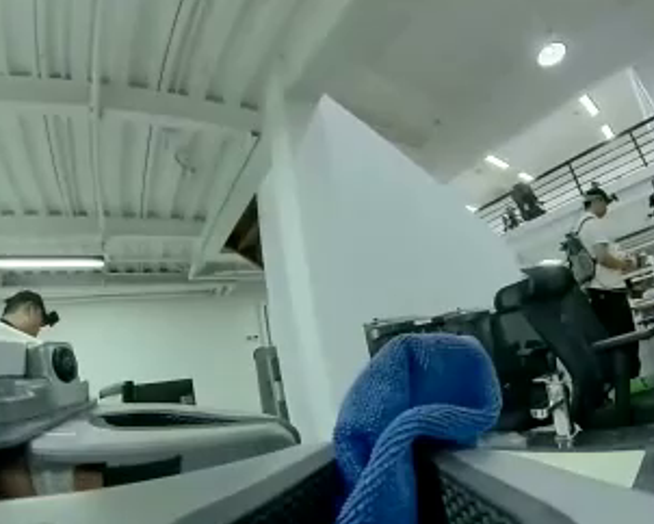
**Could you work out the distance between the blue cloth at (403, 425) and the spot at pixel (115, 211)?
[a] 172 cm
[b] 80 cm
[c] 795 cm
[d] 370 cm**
d

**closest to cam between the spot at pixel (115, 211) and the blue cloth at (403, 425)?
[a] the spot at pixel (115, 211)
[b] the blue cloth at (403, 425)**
b

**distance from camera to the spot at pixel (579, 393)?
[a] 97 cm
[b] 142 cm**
a

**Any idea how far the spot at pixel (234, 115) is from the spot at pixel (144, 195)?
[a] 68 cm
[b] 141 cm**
b

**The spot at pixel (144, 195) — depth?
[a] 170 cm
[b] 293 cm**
b

